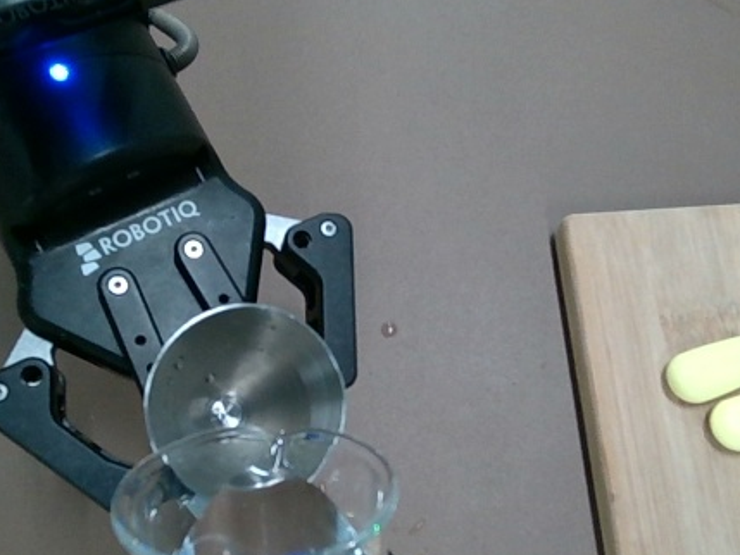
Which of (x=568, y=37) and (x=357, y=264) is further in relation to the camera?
(x=568, y=37)

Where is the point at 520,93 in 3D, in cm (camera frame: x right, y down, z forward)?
(7.6, -9.3, 35.4)

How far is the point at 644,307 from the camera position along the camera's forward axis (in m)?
0.297

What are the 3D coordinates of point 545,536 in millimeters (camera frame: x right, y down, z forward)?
(74, 110, 278)

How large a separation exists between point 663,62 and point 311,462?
12.37 inches

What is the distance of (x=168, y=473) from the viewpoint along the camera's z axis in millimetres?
134

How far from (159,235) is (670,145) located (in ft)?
0.880

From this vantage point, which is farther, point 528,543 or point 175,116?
point 528,543

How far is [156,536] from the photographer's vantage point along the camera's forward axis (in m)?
0.122

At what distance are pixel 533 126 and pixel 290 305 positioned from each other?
0.153 m

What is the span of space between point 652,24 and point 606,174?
96 mm

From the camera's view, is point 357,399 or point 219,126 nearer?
point 357,399

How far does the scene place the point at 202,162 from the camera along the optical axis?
195 millimetres

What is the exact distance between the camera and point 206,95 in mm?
347

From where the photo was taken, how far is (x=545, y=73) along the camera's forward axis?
14.15 inches

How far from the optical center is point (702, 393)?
27.8 cm

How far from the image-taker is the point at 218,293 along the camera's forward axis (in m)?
0.185

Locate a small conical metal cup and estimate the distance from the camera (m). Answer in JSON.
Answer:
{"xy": [244, 397], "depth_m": 0.162}
